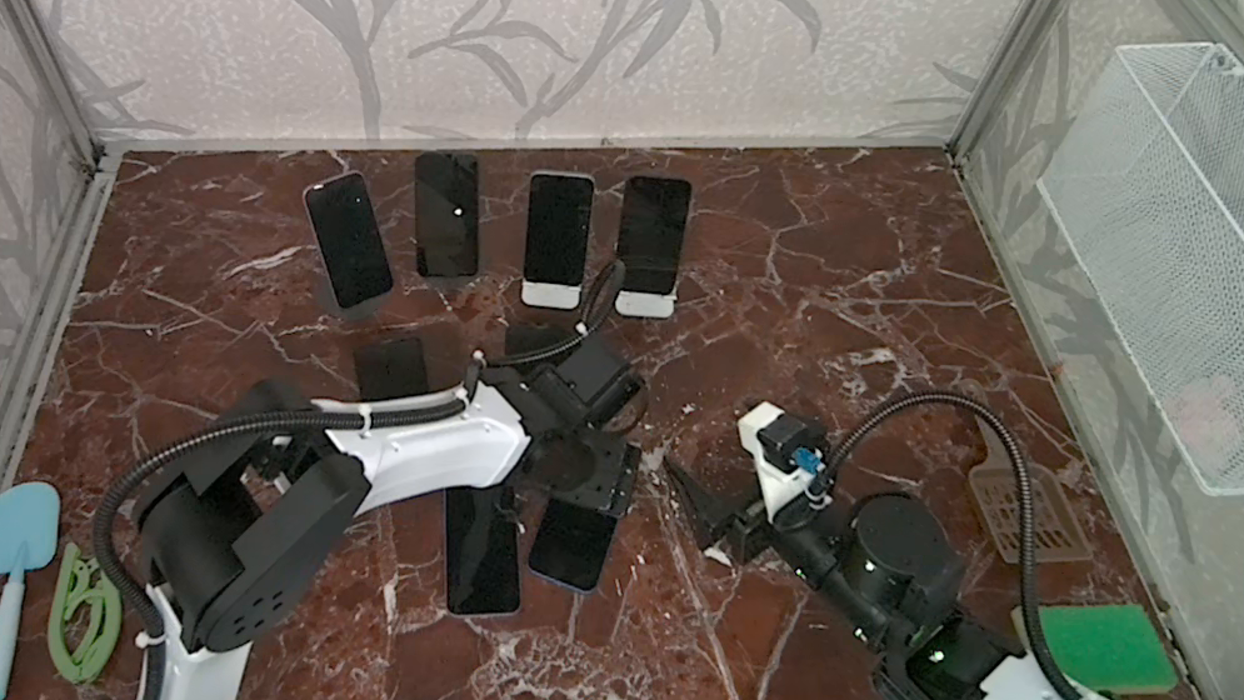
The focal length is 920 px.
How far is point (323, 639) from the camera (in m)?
0.845
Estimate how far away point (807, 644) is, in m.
0.848
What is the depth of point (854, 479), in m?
0.950
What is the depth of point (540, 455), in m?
0.681
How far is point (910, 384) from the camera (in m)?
1.020
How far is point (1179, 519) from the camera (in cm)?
91.2
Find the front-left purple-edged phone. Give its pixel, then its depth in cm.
(484, 571), 87.2 cm
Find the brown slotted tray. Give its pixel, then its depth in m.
(1060, 538), 0.899 m
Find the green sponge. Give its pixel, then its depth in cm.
(1105, 646), 82.2 cm
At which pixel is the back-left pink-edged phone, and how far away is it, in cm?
(354, 256), 102.1 cm
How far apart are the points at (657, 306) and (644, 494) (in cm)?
23.0
